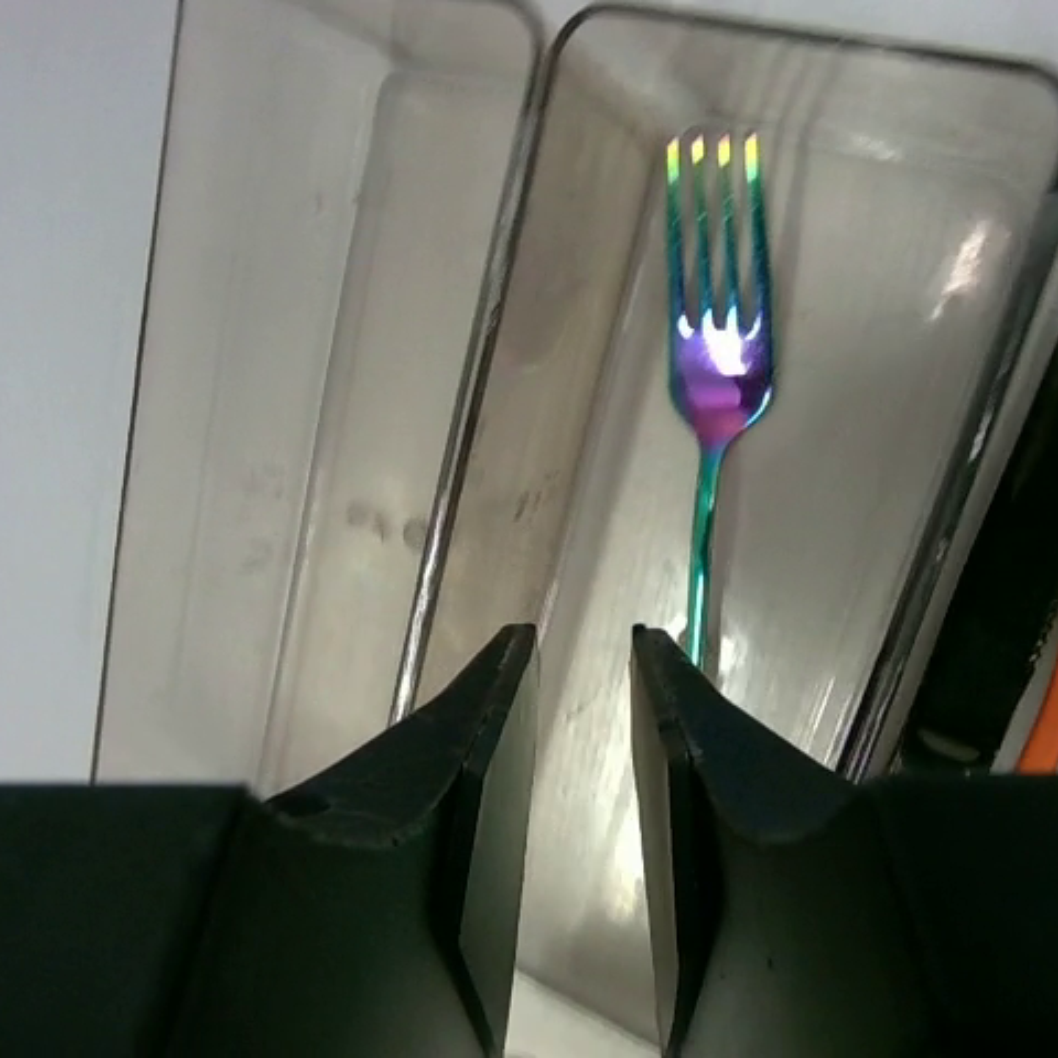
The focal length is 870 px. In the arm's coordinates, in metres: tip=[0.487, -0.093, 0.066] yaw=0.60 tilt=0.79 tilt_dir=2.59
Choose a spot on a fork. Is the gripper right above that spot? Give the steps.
Fork: at (717, 353)
Going straight down, the gripper lands at: (581, 646)
Gap right in the picture ≈ 0.010 m
Gap up in the picture ≈ 0.051 m
Picture right, in the arm's axes = (cos(yaw), sin(yaw)) = (cos(0.60), sin(0.60)) = (0.825, 0.565)
Picture up, in the arm's axes = (-sin(yaw), cos(yaw)) = (-0.565, 0.825)
Move = gap right · picture right + gap up · picture up = 0.010 · (0.825, 0.565) + 0.051 · (-0.565, 0.825) = (-0.021, 0.048) m
Goal = tip + move = (0.487, -0.093) + (-0.021, 0.048) = (0.466, -0.045) m
Length of the move = √((-0.021)² + 0.048²) = 0.052 m
Lined up (within 0.02 m)? 0.052 ≥ 0.02, so no
